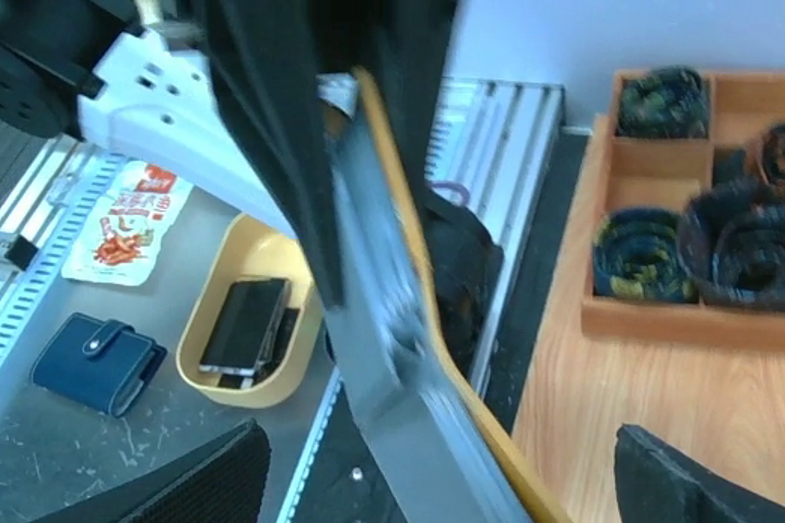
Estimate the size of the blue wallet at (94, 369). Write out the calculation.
Real size ≈ 7.9 cm
Opposite edges: (78, 402), (119, 321)
Size in the image = sqrt((119 - 78)^2 + (402 - 321)^2) = 91 px
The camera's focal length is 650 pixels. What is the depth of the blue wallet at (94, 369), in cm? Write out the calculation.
Depth = focal length * real size / size in the image = 650 * 7.9 / 91 = 56.4 cm
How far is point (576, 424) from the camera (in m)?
0.504
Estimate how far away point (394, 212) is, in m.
0.170
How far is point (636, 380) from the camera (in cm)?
51.2
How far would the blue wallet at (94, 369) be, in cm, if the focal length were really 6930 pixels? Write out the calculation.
Depth = focal length * real size / size in the image = 6930 * 7.9 / 91 = 601.6 cm
